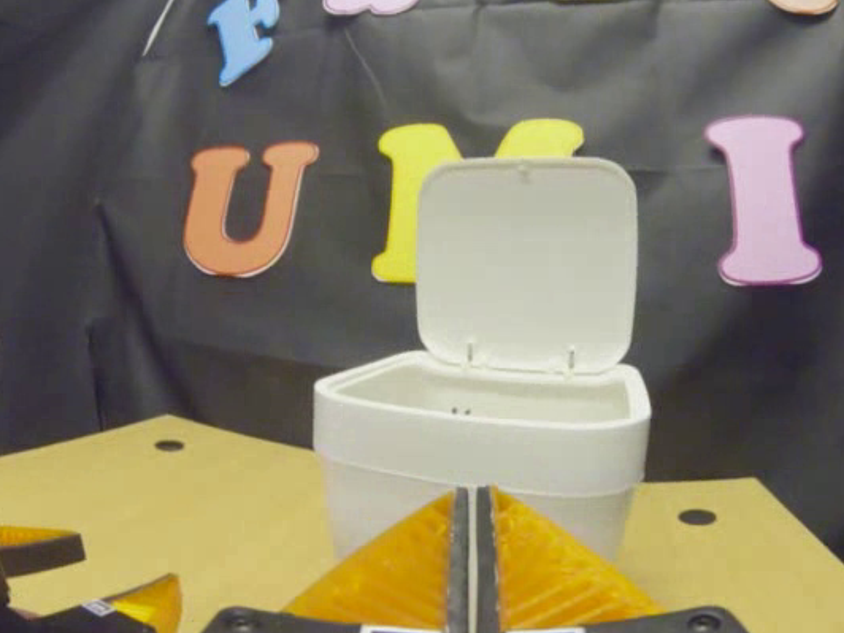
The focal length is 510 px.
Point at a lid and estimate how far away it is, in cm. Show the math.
Pixel: (525, 219)
Edge pixels: (416, 264), (636, 264)
Size in the image = 636 - 416 = 220 px
Actual size ≈ 19.8 cm
Distance from the camera = focal length · actual size / size in the image = 510 · 19.8 / 220 = 45.9 cm
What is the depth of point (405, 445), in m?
0.257
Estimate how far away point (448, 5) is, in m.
0.872
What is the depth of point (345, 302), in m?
0.857
